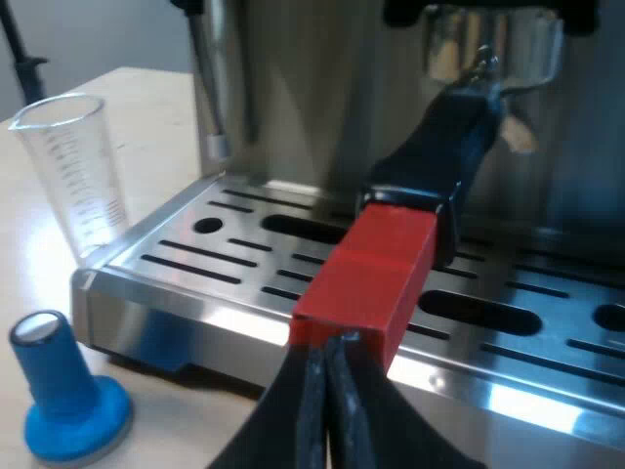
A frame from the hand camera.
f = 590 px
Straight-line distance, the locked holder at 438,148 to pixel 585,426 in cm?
about 11.8cm
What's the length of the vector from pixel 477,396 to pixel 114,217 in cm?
about 28.1cm
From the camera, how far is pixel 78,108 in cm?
about 39.5cm
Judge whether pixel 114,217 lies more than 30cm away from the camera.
yes
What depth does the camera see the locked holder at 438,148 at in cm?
about 19.0cm
